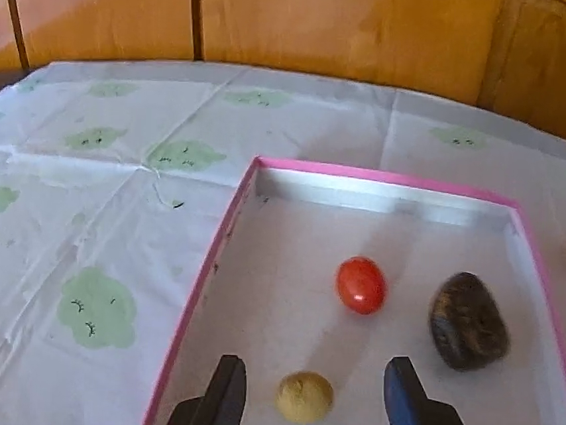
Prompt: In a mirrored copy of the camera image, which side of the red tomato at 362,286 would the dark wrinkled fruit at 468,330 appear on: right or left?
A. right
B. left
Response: B

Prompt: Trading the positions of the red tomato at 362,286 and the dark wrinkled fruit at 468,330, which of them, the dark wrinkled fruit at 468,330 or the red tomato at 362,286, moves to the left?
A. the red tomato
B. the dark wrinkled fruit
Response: B

